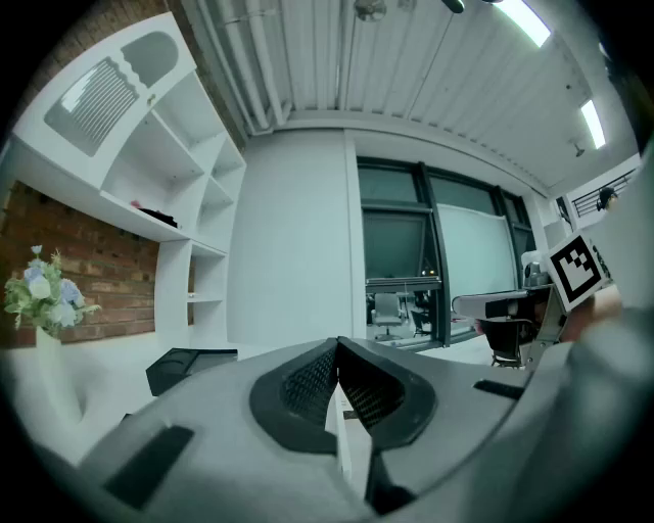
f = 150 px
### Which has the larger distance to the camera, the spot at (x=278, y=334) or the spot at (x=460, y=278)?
the spot at (x=460, y=278)

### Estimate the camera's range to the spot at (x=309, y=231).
45.9 inches

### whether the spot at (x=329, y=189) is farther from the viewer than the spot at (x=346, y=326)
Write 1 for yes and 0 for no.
1

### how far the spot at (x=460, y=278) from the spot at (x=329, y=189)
67.7 inches

